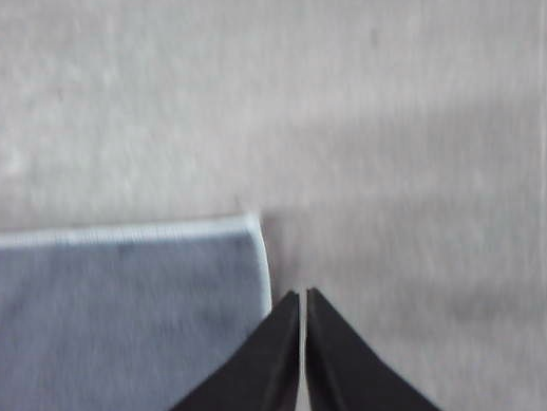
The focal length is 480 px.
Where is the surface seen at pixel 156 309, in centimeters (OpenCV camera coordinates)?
(-6.3, 5.6, 26.4)

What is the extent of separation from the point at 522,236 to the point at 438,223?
3.7 centimetres

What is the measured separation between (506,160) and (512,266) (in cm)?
5.4

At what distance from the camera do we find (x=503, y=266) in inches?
8.44

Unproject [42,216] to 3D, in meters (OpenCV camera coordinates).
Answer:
(-0.146, 0.006, 0.314)

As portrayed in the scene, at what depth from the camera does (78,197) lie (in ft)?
1.020

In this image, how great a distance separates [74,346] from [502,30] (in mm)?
294

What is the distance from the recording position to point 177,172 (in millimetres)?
293

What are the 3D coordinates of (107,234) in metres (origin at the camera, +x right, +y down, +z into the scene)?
(-0.099, 0.017, 0.293)

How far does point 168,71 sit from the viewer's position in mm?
326

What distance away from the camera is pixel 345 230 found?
0.804 ft

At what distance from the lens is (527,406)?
7.60 inches

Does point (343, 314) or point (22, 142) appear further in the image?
point (22, 142)

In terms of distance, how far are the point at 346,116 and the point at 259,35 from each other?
0.091 m

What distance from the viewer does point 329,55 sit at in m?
0.288

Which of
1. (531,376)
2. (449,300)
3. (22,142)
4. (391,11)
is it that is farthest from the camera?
(22,142)

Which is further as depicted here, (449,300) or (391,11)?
(391,11)

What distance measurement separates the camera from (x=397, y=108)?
0.261 meters

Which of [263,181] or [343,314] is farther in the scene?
[263,181]

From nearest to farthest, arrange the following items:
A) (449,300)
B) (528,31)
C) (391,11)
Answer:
1. (449,300)
2. (528,31)
3. (391,11)

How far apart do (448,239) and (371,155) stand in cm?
6.1

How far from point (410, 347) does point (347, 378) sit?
5.79 inches

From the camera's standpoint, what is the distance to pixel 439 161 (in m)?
0.242
